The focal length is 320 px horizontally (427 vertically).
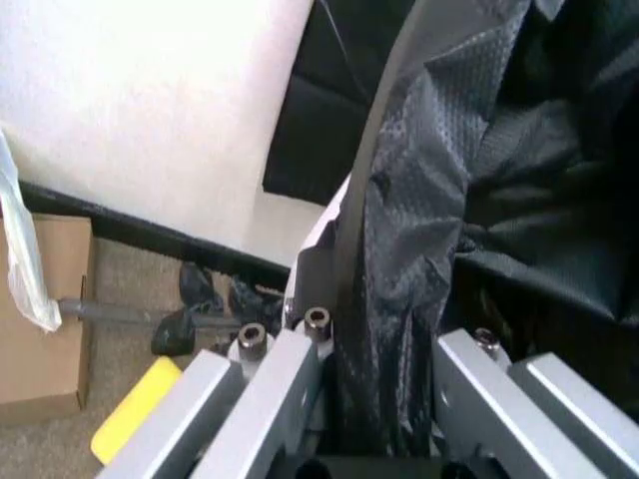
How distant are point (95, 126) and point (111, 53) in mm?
87

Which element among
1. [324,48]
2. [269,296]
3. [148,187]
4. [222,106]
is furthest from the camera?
[269,296]

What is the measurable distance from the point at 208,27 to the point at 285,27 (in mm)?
76

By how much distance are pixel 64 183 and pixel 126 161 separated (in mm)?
103

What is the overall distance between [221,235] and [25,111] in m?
0.258

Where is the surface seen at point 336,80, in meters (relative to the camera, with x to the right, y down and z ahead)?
(0.020, -0.123, 0.327)

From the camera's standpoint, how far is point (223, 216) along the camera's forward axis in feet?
1.625

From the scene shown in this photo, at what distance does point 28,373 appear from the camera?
0.350 meters

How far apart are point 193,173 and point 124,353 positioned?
0.698ft

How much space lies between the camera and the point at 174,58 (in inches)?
13.30

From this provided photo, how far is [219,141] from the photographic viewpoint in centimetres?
40.8

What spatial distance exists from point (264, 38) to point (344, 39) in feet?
0.277

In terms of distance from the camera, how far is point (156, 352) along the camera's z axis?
1.473ft

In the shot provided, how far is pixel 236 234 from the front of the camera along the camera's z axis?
0.521 meters

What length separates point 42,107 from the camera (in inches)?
14.36

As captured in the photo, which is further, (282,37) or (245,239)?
(245,239)

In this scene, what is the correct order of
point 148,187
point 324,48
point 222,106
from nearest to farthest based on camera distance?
point 324,48
point 222,106
point 148,187

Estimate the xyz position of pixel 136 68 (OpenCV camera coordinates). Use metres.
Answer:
(-0.192, -0.139, 0.342)

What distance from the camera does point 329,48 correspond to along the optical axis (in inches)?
12.19

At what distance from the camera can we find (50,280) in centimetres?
39.7

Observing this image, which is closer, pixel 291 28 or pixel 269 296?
pixel 291 28

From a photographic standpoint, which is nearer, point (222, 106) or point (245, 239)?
point (222, 106)

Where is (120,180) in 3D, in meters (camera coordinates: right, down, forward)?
(-0.271, -0.064, 0.444)
